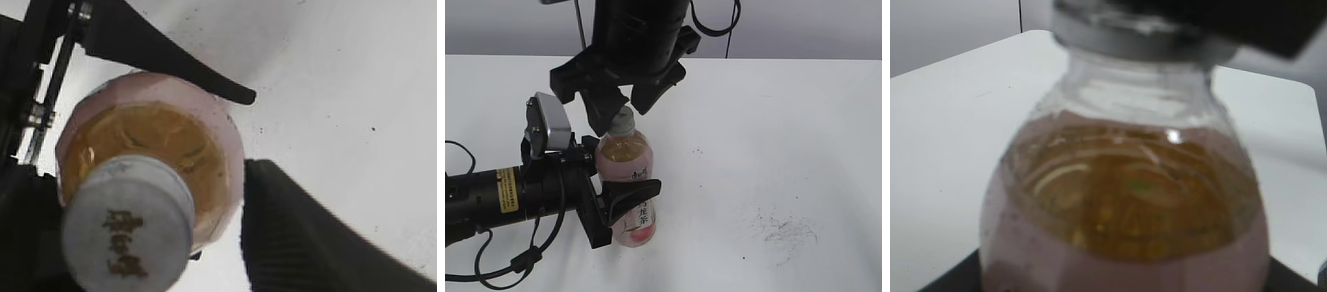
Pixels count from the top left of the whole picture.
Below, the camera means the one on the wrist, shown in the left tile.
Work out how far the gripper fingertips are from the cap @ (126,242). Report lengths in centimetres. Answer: About 1.2 cm straight-line.
